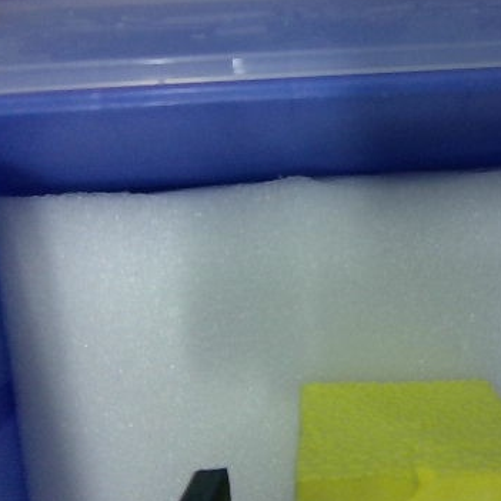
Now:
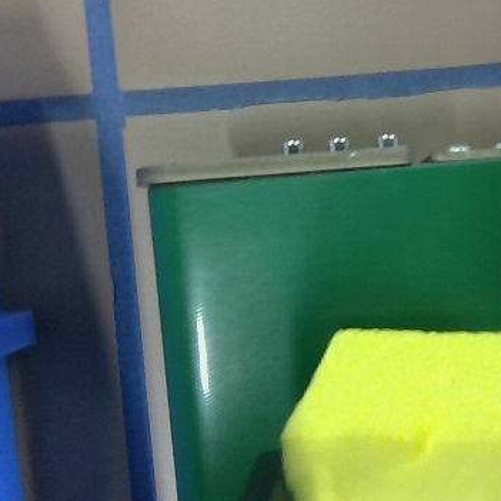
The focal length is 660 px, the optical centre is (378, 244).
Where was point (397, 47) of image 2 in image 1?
out of view
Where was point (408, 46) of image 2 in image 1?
out of view
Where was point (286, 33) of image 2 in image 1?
out of view
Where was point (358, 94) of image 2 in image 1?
out of view
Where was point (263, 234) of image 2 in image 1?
out of view
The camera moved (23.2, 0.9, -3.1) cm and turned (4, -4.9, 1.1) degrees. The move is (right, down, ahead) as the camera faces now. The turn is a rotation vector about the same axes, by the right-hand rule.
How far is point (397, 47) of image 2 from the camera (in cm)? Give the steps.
In image 1: out of view, so can't triangulate
Depth by eye ≈ 25.8 cm
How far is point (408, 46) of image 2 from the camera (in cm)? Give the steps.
In image 1: out of view, so can't triangulate
Depth by eye ≈ 25.9 cm
